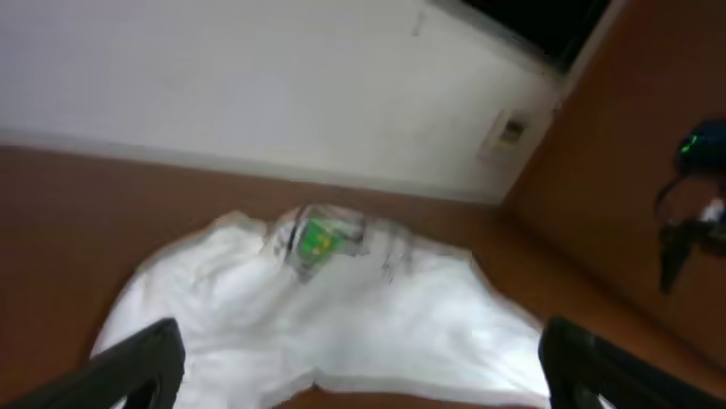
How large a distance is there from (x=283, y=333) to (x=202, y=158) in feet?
1.217

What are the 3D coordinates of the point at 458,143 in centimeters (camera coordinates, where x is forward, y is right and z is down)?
(90.5, 23.1, -15.2)

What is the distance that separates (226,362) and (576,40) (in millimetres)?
1052

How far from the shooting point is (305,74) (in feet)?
2.069

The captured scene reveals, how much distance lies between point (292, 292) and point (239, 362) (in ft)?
0.374

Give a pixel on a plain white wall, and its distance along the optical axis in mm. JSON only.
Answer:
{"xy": [227, 78], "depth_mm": 574}

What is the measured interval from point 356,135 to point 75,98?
45.7 centimetres

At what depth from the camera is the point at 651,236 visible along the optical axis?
823mm

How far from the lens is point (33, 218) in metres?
0.374

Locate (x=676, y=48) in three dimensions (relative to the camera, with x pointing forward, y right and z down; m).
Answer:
(0.807, 0.690, -0.348)

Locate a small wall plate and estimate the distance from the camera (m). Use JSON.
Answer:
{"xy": [507, 134], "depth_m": 0.975}

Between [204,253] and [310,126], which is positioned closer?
[204,253]

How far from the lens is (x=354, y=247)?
1.867 feet

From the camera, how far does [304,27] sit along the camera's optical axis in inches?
23.10

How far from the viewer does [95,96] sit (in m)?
0.505

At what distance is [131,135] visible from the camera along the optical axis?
554mm

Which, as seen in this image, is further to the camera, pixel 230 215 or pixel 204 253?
pixel 230 215

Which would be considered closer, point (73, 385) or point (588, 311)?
point (73, 385)

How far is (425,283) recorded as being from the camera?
559 millimetres
